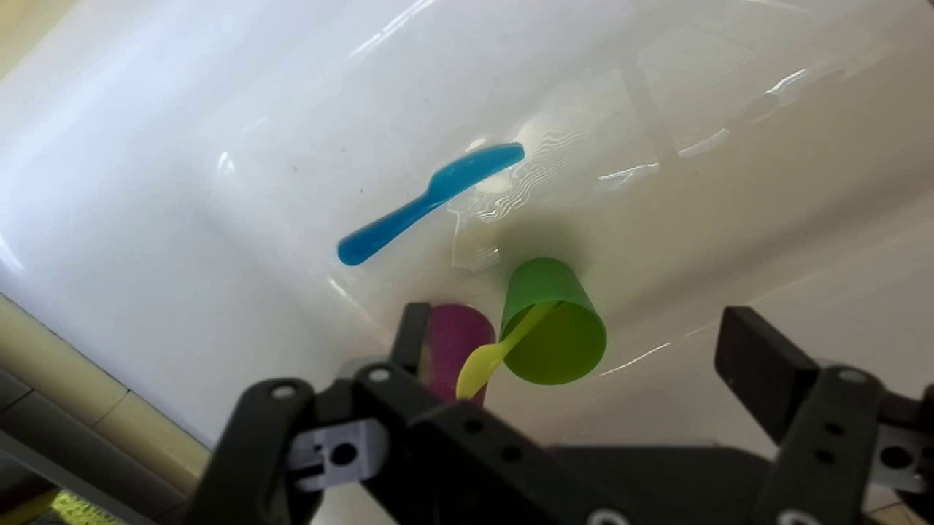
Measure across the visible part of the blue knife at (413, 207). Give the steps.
True size ≈ 16.9 cm
Edge pixels: (338, 256), (515, 142)
Apparent size = √((515 - 338)² + (256 - 142)²) = 211 px
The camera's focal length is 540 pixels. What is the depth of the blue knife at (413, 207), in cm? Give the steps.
Distance = focal length × true size / apparent size = 540 × 16.9 / 211 = 43.3 cm
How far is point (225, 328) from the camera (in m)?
0.372
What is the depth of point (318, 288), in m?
0.451
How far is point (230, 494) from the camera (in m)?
0.081
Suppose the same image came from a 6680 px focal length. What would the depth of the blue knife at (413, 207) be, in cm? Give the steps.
Distance = focal length × true size / apparent size = 6680 × 16.9 / 211 = 535.0 cm
